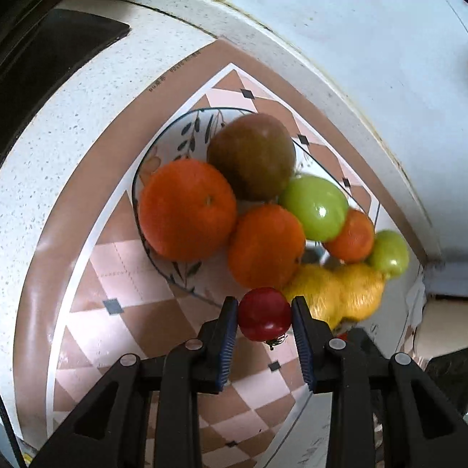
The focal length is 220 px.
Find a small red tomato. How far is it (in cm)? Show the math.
Pixel: (264, 314)
Edge pixels: (264, 287), (264, 342)
Span in the image = 342 − 287 = 55 px
Actual span ≈ 3.1 cm
Depth = focal length × actual span ÷ span in the image = 220 × 3.1 ÷ 55 = 12.4 cm
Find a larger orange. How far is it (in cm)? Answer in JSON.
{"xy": [188, 209], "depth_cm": 11.2}
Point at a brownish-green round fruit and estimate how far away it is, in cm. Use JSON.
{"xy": [252, 157], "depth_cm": 12.9}
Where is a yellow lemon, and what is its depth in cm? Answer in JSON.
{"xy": [337, 292], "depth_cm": 15.8}
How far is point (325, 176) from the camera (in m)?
0.215
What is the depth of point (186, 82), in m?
0.165
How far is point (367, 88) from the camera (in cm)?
19.4
